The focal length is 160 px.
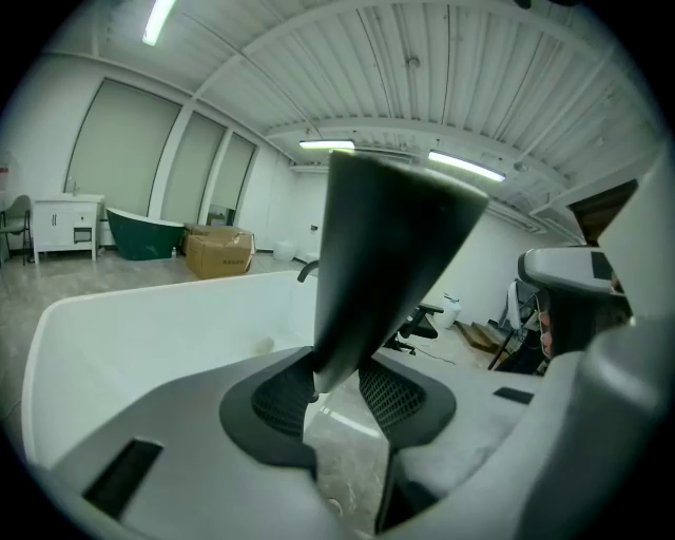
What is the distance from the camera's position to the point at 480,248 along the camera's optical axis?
8.731 ft

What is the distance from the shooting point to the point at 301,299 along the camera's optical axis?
1260mm

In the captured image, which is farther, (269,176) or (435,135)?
(269,176)

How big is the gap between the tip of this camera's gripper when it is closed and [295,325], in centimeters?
122.3

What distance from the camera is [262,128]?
2553mm

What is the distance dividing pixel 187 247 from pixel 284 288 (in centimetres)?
195.8

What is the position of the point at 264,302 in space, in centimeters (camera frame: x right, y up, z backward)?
(-47.7, -21.3, -100.2)

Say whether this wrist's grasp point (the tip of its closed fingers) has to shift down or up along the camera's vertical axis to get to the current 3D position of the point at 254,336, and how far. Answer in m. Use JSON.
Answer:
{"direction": "down", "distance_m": 0.386}

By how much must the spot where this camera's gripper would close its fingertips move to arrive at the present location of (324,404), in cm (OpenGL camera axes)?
(-7.7, -76.5, -69.3)

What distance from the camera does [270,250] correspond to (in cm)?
446.9

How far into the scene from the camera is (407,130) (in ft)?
5.544

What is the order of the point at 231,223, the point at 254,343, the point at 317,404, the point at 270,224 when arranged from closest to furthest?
the point at 317,404
the point at 254,343
the point at 231,223
the point at 270,224

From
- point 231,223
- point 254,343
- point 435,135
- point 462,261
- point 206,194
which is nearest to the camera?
point 254,343

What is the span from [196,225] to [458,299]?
5.229 meters

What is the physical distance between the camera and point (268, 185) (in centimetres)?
360.5

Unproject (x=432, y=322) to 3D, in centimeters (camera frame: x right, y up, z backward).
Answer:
(186.4, -99.9, -271.2)

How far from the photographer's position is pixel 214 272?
186.0 cm

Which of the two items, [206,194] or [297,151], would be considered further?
[297,151]

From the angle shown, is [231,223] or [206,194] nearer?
[206,194]

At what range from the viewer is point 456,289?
114.37 inches

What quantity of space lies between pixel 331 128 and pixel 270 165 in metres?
2.028

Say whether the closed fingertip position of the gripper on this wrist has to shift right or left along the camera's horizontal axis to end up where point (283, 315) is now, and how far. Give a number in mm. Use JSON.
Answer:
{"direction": "left", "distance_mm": 417}

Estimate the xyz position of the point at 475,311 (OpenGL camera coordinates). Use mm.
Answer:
(3001, -893, -2742)

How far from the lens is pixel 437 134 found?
1540 millimetres

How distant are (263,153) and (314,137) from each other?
55.25 inches

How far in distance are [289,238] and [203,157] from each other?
9.632ft

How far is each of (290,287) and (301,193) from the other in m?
3.922
